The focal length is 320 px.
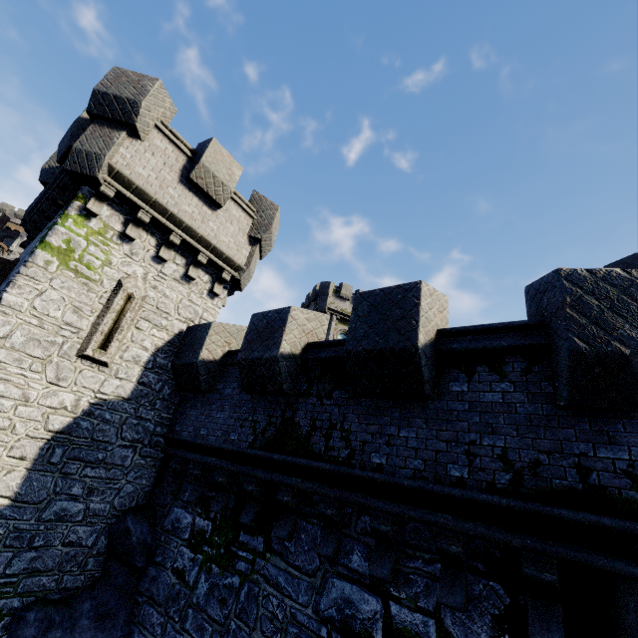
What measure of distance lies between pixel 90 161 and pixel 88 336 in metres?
4.41

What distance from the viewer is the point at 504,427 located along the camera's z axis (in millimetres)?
4340

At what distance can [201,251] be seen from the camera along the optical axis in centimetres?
1027

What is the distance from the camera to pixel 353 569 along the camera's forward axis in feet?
16.6

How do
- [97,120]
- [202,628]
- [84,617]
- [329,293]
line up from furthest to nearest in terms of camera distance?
[329,293]
[97,120]
[84,617]
[202,628]

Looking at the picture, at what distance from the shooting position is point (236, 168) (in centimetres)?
1107

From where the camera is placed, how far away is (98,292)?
8.16 m

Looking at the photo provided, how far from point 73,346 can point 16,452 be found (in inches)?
93.2

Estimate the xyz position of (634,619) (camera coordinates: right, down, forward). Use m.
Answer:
(3.11, 2.96, 3.14)

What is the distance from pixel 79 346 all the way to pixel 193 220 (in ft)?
15.8

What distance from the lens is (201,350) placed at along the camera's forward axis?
862 centimetres

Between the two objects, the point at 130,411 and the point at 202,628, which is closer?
the point at 202,628

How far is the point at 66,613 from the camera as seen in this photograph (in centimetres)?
675

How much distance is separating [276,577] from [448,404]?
439cm

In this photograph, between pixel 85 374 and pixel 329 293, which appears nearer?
pixel 85 374

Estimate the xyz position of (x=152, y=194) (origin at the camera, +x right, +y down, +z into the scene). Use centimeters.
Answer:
(-472, -351, 902)

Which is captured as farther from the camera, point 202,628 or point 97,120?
point 97,120

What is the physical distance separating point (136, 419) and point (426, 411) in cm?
752

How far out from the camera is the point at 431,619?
423 centimetres

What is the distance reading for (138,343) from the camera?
8773mm

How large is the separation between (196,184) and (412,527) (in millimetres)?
10470

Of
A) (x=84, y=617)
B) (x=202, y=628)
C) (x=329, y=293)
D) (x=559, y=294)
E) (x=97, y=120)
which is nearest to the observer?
(x=559, y=294)

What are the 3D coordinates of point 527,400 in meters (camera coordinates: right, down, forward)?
(2.84, 1.10, 4.33)
